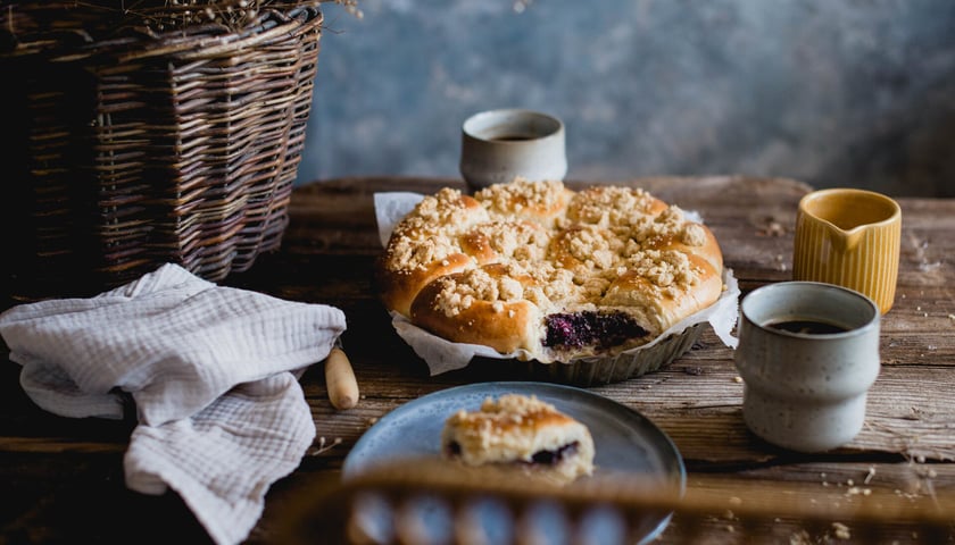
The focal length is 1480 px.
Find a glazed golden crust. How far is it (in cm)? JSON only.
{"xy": [546, 265], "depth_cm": 108.7}
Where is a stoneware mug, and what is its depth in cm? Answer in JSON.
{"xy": [806, 363], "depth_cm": 91.0}
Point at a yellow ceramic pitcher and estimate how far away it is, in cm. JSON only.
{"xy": [849, 242], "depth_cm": 107.8}
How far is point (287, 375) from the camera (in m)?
0.993
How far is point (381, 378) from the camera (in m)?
1.042
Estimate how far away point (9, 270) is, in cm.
108.6
